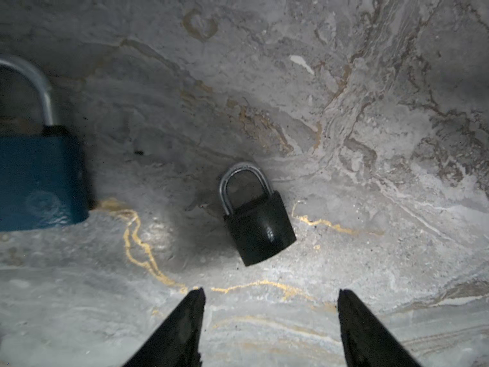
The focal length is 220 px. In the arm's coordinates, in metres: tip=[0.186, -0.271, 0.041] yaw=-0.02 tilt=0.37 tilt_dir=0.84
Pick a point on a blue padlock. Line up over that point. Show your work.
Blue padlock: at (28, 190)
Going straight down, the gripper lands at: (255, 259)
Gap right in the picture ≈ -0.091 m
Gap up in the picture ≈ 0.048 m
Picture right, in the arm's axes = (cos(yaw), sin(yaw)) = (cos(-0.02), sin(-0.02)) = (1.000, -0.020)
Picture up, in the arm's axes = (-sin(yaw), cos(yaw)) = (0.020, 1.000)
Move = gap right × picture right + gap up × picture up = -0.091 × (1.000, -0.020) + 0.048 × (0.020, 1.000) = (-0.090, 0.050) m
New position = tip + move = (0.186, -0.271) + (-0.090, 0.050) = (0.096, -0.221) m
Length of the move = √((-0.090)² + 0.050²) = 0.103 m
Lined up before moving (within 0.02 m)? 0.103 ≥ 0.02, so no
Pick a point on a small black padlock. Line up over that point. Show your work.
Small black padlock: at (259, 225)
Going straight down, the gripper lands at: (255, 259)
Gap right in the picture ≈ 0.000 m
Gap up in the picture ≈ 0.025 m
Picture right, in the arm's axes = (cos(yaw), sin(yaw)) = (cos(-0.02), sin(-0.02)) = (1.000, -0.020)
Picture up, in the arm's axes = (-sin(yaw), cos(yaw)) = (0.020, 1.000)
Move = gap right × picture right + gap up × picture up = 0.000 × (1.000, -0.020) + 0.025 × (0.020, 1.000) = (0.001, 0.025) m
New position = tip + move = (0.186, -0.271) + (0.001, 0.025) = (0.187, -0.246) m
Length of the move = √(0.001² + 0.025²) = 0.025 m
Lined up before moving (within 0.02 m)? 0.025 ≥ 0.02, so no
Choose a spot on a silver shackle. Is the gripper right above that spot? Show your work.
Silver shackle: at (244, 166)
Going straight down, the gripper lands at: (255, 259)
Gap right in the picture ≈ -0.006 m
Gap up in the picture ≈ 0.053 m
Picture right, in the arm's axes = (cos(yaw), sin(yaw)) = (cos(-0.02), sin(-0.02)) = (1.000, -0.020)
Picture up, in the arm's axes = (-sin(yaw), cos(yaw)) = (0.020, 1.000)
Move = gap right × picture right + gap up × picture up = -0.006 × (1.000, -0.020) + 0.053 × (0.020, 1.000) = (-0.005, 0.053) m
New position = tip + move = (0.186, -0.271) + (-0.005, 0.053) = (0.181, -0.218) m
Length of the move = √((-0.005)² + 0.053²) = 0.053 m
Lined up (within 0.02 m)? 0.053 ≥ 0.02, so no
